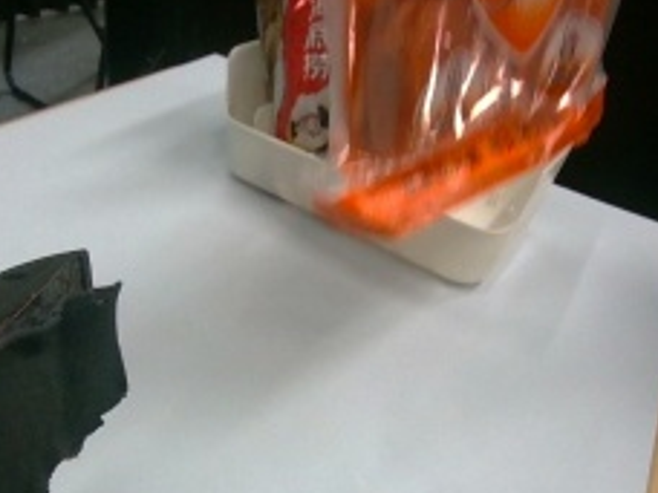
(1) What's the camera depth reading for the spot at [365, 405]?
Solution: 32.0 centimetres.
(2) depth from camera for the spot at [235, 442]
Solution: 28.8 centimetres.
(3) Checking: how far is the spot at [448, 229] from my camera right now?
Solution: 38.9 centimetres.
(4) Between the spot at [463, 384] and the spot at [518, 246], which is at greater depth?
Solution: The spot at [518, 246].
(5) Depth of the spot at [414, 237] from the viewer?
Solution: 41.0 centimetres.
(6) How far off is the spot at [578, 488] from whoever took this picture?
Solution: 29.8 centimetres.
